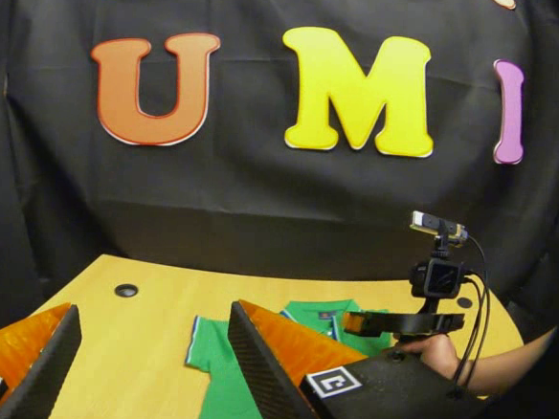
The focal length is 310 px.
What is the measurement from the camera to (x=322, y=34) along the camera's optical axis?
0.55 meters

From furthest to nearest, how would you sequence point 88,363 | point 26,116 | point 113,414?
point 26,116 → point 88,363 → point 113,414

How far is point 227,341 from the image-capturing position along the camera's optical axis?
47.2cm

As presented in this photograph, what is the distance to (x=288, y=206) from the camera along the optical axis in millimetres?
642

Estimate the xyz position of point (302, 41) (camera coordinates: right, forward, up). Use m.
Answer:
(0.081, 0.551, 0.380)

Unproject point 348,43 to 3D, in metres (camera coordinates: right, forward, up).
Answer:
(0.182, 0.554, 0.376)

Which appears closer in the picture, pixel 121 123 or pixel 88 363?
pixel 88 363

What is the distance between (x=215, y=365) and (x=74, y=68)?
774mm

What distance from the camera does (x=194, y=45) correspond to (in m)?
0.55

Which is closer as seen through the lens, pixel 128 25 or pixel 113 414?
pixel 113 414

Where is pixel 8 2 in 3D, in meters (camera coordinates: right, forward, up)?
(-0.638, 0.380, 0.644)

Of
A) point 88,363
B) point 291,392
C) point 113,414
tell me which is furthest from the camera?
point 88,363

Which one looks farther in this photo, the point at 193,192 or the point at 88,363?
the point at 193,192

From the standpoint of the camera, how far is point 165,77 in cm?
56.9

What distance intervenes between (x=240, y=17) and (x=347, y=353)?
26.98 inches

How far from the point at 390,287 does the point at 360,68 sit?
21.55 inches

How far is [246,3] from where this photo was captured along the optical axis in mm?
530

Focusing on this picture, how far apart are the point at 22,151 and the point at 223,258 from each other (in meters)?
0.60

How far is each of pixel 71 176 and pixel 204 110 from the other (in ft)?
1.21

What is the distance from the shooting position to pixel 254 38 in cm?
55.5

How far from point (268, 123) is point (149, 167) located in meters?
0.28

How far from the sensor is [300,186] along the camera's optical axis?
63.0cm

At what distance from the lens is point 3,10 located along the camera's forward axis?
0.38 m
